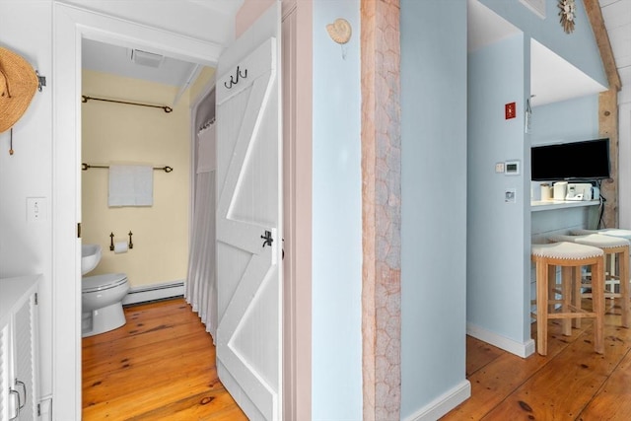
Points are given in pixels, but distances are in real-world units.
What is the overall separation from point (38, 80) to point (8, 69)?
21 cm

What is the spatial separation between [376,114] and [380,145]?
0.39 ft

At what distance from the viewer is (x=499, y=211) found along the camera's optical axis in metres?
2.37

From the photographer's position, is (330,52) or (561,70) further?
(561,70)

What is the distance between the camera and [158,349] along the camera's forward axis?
247 centimetres

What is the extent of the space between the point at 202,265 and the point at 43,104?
5.86ft

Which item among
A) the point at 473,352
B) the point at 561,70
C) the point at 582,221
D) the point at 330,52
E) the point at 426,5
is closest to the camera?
the point at 330,52

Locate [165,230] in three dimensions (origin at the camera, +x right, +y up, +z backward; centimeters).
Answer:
(-159, -21, -359)

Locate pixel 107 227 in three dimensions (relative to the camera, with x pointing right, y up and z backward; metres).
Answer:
(-2.00, -0.16, -3.27)

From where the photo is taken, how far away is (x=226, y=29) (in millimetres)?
2090

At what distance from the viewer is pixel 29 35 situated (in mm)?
1530

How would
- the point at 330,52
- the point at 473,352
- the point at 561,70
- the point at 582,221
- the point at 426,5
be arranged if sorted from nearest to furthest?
the point at 330,52 → the point at 426,5 → the point at 473,352 → the point at 561,70 → the point at 582,221

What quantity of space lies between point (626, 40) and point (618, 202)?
1621 mm

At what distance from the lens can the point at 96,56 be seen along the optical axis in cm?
290

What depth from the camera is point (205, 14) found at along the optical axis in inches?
79.2

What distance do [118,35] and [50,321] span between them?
1.46 metres

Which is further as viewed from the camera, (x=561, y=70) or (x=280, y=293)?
(x=561, y=70)

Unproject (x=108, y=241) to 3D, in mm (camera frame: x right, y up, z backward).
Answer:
(-1999, -296, -3273)

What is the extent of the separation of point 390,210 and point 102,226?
9.83 ft

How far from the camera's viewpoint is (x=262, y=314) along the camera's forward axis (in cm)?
159

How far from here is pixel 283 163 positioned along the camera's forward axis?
60.5 inches

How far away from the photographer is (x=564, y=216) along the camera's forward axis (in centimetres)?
322

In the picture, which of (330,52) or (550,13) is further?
(550,13)
